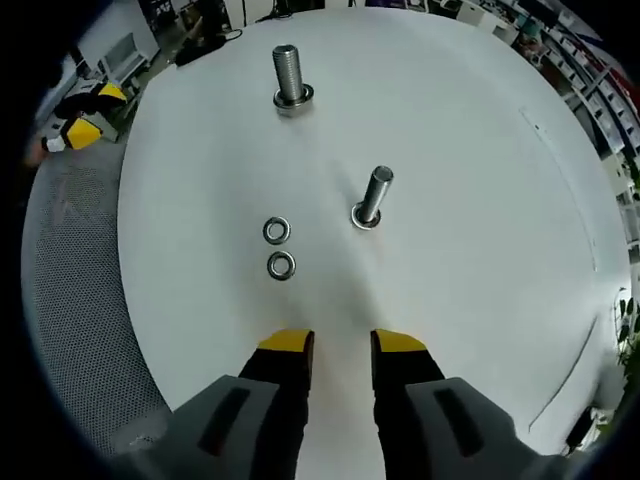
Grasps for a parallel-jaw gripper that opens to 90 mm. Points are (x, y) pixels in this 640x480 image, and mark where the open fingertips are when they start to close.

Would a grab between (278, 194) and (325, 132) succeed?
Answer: No

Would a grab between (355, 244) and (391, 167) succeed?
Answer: Yes

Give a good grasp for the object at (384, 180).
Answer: [[323, 197], [416, 205]]

